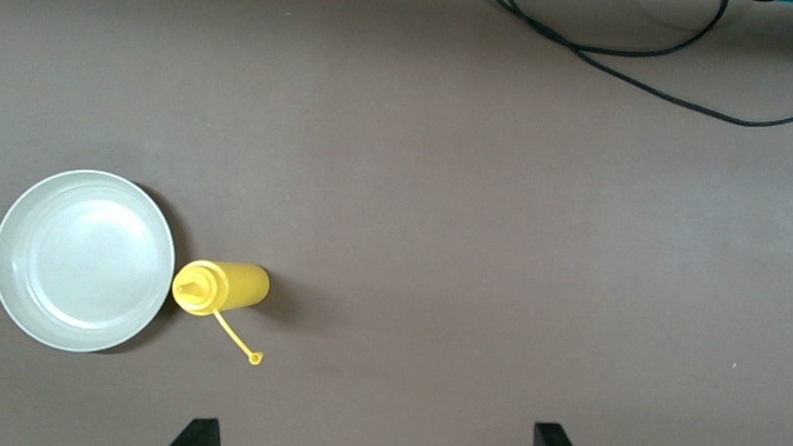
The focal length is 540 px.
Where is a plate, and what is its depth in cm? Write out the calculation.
Pixel: (83, 251)
Endpoints: (83, 170), (83, 351)
Span in the image = 351 - 170 = 181 px
True span ≈ 19.9 cm
Distance = focal length · true span / span in the image = 540 · 19.9 / 181 = 59.4 cm
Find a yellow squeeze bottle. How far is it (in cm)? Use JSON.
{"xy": [209, 286], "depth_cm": 45.1}
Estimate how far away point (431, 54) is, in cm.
61.0
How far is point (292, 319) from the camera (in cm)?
59.8
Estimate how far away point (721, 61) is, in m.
0.608
